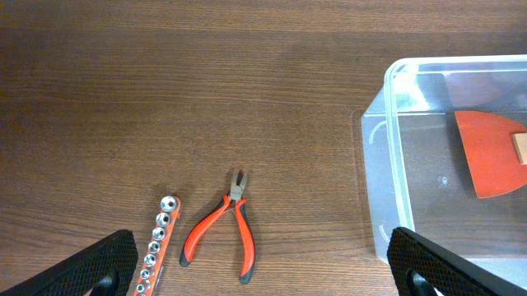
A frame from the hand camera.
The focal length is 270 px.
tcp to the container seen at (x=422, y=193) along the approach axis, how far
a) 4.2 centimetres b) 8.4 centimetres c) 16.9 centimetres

c) 16.9 centimetres

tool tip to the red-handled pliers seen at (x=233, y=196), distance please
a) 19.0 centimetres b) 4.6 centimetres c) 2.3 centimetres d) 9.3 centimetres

a) 19.0 centimetres

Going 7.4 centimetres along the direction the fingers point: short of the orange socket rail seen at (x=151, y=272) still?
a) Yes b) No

a) Yes

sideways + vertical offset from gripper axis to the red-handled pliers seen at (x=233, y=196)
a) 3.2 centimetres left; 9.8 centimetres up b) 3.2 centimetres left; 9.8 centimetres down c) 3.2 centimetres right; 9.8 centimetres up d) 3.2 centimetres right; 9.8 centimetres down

b) 3.2 centimetres left; 9.8 centimetres down

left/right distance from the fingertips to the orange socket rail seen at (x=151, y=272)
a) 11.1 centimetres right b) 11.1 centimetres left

b) 11.1 centimetres left

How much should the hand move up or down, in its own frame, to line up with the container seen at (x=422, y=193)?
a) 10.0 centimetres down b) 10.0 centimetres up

a) 10.0 centimetres down

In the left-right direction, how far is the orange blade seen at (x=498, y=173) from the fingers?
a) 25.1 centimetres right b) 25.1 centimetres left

a) 25.1 centimetres right

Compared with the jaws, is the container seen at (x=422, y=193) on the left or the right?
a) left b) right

b) right

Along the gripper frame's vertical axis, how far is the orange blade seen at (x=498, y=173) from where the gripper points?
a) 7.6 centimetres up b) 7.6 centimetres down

b) 7.6 centimetres down

